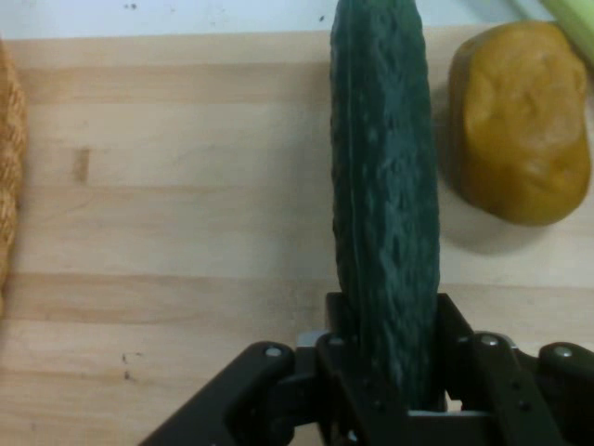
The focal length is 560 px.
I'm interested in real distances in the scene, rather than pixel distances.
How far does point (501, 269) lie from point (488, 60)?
0.100 m

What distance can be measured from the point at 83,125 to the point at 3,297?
0.337 feet

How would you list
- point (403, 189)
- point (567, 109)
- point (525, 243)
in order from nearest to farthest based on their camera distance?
point (403, 189), point (567, 109), point (525, 243)

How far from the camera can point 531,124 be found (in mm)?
229

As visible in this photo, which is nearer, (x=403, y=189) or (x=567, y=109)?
(x=403, y=189)

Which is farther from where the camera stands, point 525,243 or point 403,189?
point 525,243

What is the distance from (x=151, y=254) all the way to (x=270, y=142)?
0.087 meters

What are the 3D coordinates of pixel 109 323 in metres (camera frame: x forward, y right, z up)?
(0.290, -0.096, -0.052)

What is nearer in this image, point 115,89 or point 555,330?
point 555,330

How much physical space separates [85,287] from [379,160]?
0.649 ft

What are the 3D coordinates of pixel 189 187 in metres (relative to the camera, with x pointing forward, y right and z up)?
(0.304, -0.058, 0.019)

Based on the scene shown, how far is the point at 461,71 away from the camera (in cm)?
25.0

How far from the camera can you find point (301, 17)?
1.066 feet

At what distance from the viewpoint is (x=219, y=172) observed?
0.304 meters

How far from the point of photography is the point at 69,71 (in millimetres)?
330

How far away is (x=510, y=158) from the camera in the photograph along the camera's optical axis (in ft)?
0.757

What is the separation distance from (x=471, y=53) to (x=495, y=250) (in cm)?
9.5

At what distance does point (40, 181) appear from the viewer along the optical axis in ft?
1.032

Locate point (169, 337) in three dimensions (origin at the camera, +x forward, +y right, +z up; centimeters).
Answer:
(28.5, -6.5, -5.8)

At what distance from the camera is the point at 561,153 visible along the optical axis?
0.744 feet

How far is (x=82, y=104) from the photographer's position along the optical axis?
0.324m

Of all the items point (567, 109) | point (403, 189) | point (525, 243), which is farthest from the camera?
point (525, 243)
